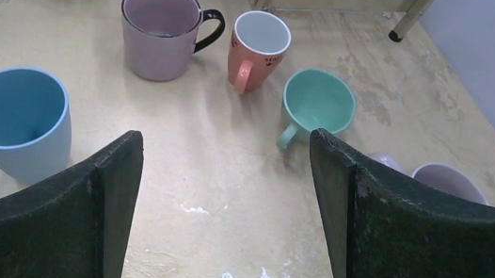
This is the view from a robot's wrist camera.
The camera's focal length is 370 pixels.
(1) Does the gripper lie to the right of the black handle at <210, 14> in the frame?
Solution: yes
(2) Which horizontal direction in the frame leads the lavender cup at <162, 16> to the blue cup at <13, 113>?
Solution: left
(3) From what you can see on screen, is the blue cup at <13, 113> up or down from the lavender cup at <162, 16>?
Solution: down
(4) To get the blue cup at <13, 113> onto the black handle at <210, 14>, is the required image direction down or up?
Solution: up
